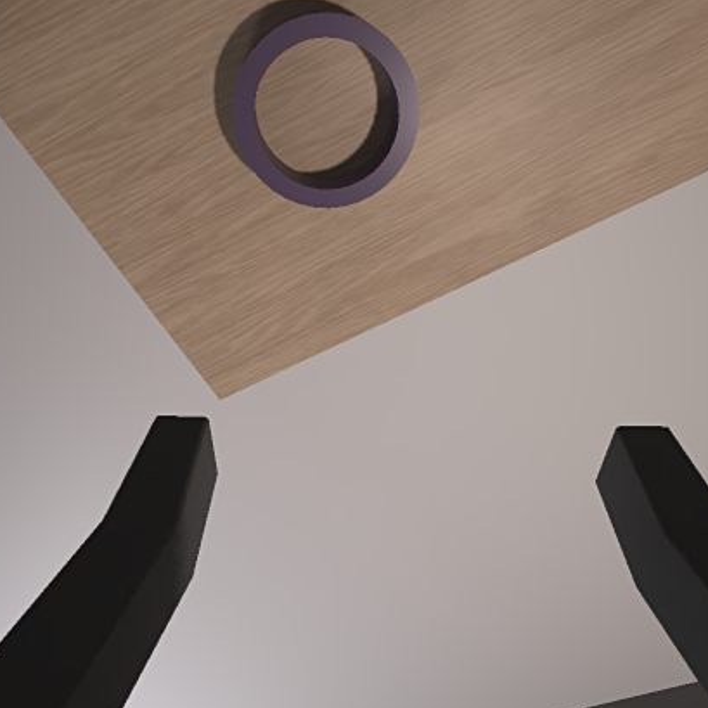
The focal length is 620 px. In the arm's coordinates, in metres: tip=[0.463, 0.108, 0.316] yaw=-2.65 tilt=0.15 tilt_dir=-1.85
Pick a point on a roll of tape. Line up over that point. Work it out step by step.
Roll of tape: at (388, 149)
Spot straight below the gripper: (321, 110)
Error right in the image ~ 0.035 m
Error up in the image ~ -0.017 m
Image right, in the arm's axes = (cos(yaw), sin(yaw)) = (cos(-2.65), sin(-2.65)) = (-0.882, -0.472)
Image up, in the arm's axes = (-sin(yaw), cos(yaw)) = (0.472, -0.882)
Move = error right * image right + error up * image up = 0.035 * (-0.882, -0.472) + (-0.017) * (0.472, -0.882) = (-0.039, -0.002) m
New position = tip + move = (0.463, 0.108) + (-0.039, -0.002) = (0.424, 0.106) m
Distance to move = sqrt((-0.039)**2 + (-0.002)**2) = 0.039 m
Lined up before moving (within 0.02 m)? 0.039 >= 0.02, so no
